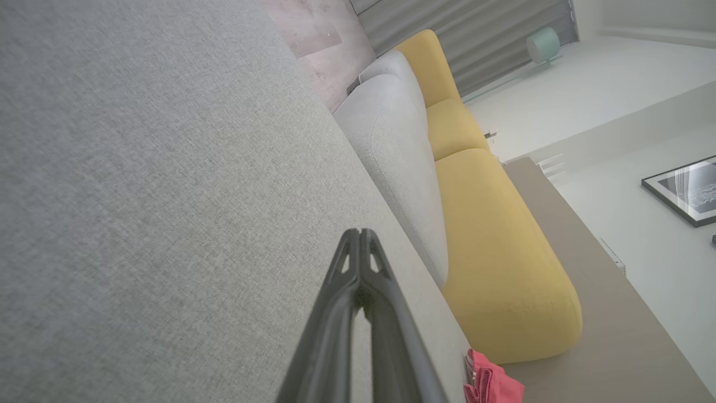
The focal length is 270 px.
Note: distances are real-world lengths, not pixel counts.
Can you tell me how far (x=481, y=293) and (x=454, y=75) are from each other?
133.25 inches

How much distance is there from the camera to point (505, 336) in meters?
0.82

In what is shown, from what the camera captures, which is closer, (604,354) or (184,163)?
(184,163)

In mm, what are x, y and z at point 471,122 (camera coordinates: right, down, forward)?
(816, -656, 1956)

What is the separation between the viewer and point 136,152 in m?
0.14

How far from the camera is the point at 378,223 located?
0.38m

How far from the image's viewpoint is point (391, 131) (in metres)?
0.81

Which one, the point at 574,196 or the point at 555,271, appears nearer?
the point at 555,271

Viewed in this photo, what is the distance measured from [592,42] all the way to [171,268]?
4295 millimetres

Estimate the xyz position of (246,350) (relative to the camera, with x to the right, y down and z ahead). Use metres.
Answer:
(-0.063, 0.077, 0.152)

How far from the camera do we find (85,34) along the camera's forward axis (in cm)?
13.3

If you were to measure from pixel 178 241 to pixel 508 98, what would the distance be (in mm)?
3274

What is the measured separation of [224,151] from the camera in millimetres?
185

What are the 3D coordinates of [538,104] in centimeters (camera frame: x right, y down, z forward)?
(156.7, -93.9, 231.8)

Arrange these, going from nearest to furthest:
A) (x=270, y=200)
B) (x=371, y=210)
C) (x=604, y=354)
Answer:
(x=270, y=200), (x=371, y=210), (x=604, y=354)

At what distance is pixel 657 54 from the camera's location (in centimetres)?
201.1

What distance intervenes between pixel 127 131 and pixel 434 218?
83.4 cm

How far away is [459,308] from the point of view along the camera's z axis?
0.85 m

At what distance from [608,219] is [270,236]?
6.062 feet

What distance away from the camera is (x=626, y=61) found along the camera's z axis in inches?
85.11

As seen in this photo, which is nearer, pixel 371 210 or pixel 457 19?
pixel 371 210

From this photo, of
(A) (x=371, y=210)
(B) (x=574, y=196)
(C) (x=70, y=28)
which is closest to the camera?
(C) (x=70, y=28)

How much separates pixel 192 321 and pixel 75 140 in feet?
0.32
